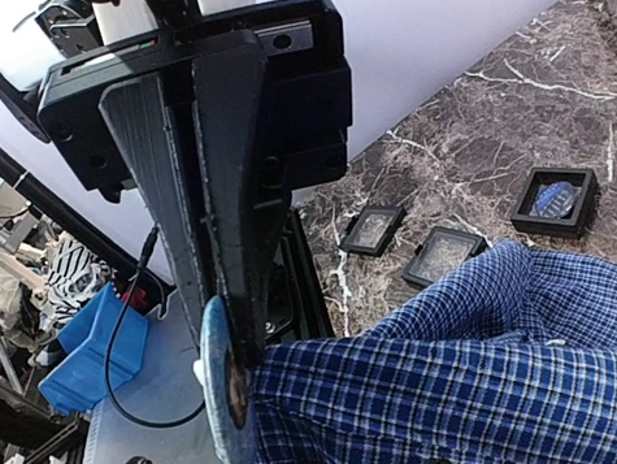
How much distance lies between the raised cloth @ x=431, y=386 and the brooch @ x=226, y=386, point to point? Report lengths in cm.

5.6cm

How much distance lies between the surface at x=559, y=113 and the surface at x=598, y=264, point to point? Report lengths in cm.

22.8cm

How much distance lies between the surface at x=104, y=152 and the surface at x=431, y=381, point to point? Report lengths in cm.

12.4cm

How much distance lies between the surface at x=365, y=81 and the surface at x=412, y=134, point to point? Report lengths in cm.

12.8cm

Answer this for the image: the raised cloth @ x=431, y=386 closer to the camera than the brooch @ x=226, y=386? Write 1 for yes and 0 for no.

0

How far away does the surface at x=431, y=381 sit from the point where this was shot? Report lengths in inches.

4.3in

